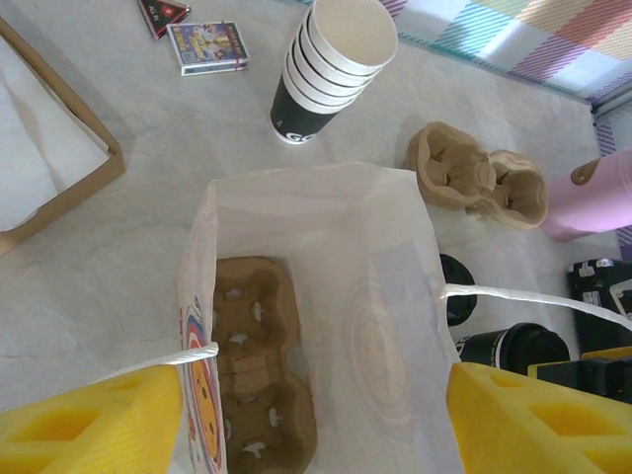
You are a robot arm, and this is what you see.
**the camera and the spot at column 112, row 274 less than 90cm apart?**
Yes.

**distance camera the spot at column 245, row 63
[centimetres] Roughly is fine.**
I'd say 49cm.

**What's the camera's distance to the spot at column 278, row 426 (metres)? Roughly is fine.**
Approximately 0.39m.

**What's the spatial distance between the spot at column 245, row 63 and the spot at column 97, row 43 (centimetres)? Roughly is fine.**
That's roughly 17cm.

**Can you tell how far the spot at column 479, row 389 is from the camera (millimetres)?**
Around 77mm.

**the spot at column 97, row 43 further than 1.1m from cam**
No.

